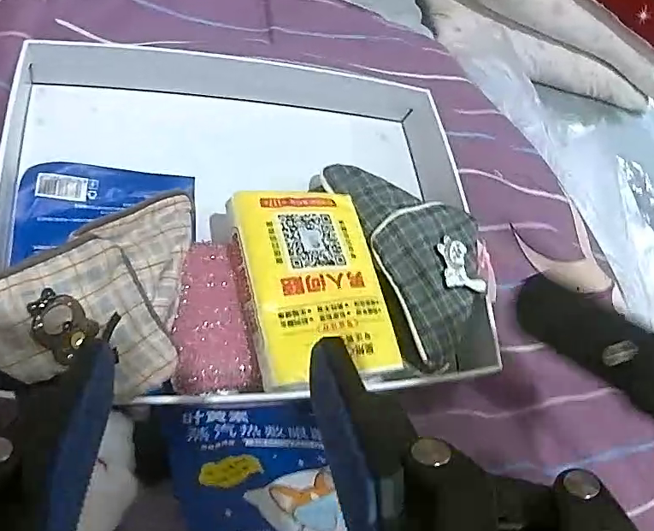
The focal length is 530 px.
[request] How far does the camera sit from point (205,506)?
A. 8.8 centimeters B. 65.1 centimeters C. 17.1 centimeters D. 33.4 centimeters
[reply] C.
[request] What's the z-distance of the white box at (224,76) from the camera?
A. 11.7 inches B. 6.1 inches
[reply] A.
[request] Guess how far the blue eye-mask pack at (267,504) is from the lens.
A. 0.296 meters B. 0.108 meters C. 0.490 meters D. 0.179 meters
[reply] D.
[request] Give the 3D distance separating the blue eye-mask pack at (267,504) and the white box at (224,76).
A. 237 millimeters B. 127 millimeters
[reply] A.
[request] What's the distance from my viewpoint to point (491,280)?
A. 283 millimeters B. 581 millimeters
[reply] A.
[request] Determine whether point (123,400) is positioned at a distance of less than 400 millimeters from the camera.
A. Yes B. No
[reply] A.
